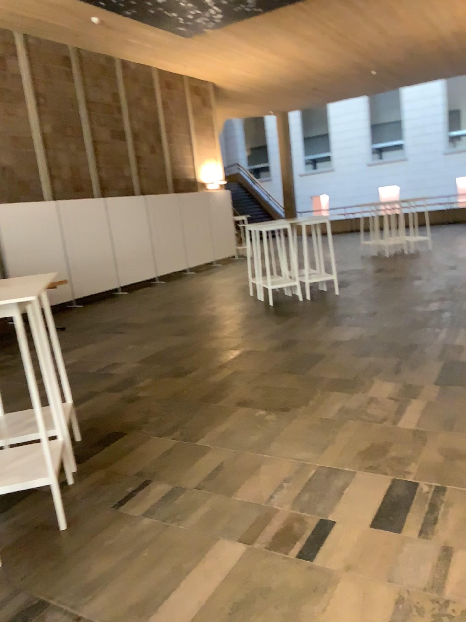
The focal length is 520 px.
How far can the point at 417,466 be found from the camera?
2.70m

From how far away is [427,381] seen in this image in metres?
3.81

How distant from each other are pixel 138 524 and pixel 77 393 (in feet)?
6.88

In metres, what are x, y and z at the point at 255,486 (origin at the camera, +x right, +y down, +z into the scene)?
(0.12, 0.96, 2.71)

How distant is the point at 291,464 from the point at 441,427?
95 cm

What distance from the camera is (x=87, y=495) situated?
111 inches

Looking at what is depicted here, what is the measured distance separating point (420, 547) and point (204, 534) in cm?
94

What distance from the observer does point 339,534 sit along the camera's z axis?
2240mm

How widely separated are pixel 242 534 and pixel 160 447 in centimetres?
110

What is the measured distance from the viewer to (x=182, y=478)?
2879 millimetres

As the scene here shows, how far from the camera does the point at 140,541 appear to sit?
2.37 metres

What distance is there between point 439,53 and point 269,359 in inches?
188

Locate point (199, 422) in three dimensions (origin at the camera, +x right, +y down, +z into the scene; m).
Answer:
(-0.23, 0.83, 3.60)

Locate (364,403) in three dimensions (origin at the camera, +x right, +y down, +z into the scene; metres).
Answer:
(0.92, 0.69, 3.57)

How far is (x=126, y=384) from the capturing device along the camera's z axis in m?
4.53

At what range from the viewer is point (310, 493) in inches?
102

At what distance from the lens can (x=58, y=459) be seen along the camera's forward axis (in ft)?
9.55

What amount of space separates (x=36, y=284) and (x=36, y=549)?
1.32 m
